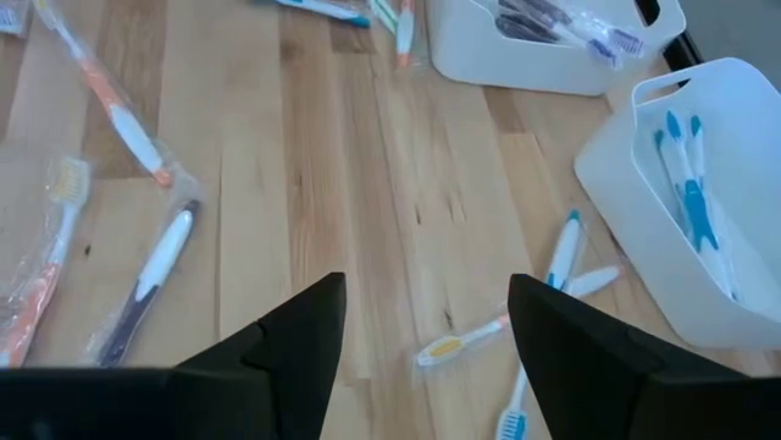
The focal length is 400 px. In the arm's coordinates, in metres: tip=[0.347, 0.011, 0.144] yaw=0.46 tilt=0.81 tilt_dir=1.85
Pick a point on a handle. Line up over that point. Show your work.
Handle: pixel (112, 353)
Going straight down, the gripper lands at: (359, 354)
Error right in the picture ≈ -0.139 m
Error up in the picture ≈ -0.004 m
Picture right, in the arm's axes = (cos(yaw), sin(yaw)) = (cos(0.46), sin(0.46)) = (0.896, 0.444)
Picture up, in the arm's axes = (-sin(yaw), cos(yaw)) = (-0.444, 0.896)
Move = error right × picture right + error up × picture up = -0.139 × (0.896, 0.444) + (-0.004) × (-0.444, 0.896) = (-0.123, -0.065) m
Goal = tip + move = (0.347, 0.011) + (-0.123, -0.065) = (0.224, -0.054) m
Distance to move = √((-0.123)² + (-0.065)²) = 0.139 m
Lined up already (within 0.02 m)? 0.139 ≥ 0.02, so no
